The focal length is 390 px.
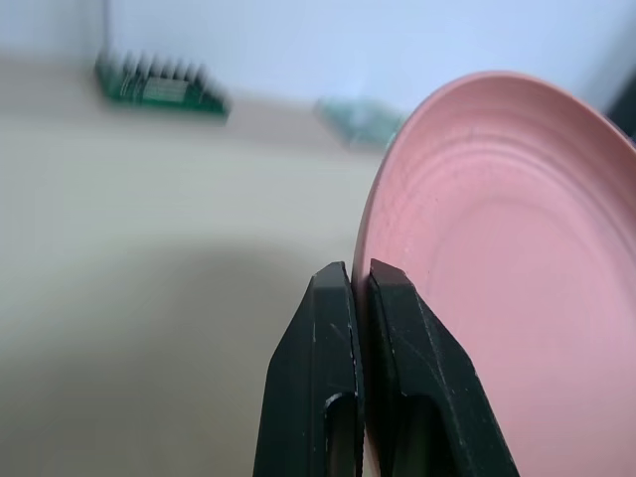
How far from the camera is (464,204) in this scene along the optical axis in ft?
0.501

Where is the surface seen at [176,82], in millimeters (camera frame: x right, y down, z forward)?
(-194, -212, 528)

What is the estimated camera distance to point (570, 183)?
0.611 feet

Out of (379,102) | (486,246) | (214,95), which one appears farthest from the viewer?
(379,102)

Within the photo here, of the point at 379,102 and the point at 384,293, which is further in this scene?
the point at 379,102

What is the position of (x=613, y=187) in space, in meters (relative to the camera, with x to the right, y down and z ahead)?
(0.141, -0.026, 0.189)

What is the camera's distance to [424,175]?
0.140m

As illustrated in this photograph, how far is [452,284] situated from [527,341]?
3.7 centimetres

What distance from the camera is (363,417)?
0.061 meters

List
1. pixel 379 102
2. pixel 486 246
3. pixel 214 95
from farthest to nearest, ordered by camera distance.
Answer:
pixel 379 102 > pixel 214 95 > pixel 486 246

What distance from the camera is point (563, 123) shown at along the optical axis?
174 millimetres

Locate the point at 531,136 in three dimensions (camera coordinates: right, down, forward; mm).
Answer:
(92, -46, 173)

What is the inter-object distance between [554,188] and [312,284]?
15.4 cm

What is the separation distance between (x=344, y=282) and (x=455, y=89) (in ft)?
0.306

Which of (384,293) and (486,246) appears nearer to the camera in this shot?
(384,293)

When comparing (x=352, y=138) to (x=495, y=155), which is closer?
(x=495, y=155)

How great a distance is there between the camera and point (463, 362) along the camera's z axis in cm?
6.5

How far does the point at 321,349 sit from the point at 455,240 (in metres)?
0.095

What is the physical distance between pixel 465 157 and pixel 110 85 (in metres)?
0.466

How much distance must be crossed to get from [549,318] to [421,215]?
69 millimetres

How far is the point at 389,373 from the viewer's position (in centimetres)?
6.3

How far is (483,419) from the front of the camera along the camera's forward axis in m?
0.058

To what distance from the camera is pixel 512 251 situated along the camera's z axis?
0.157 m
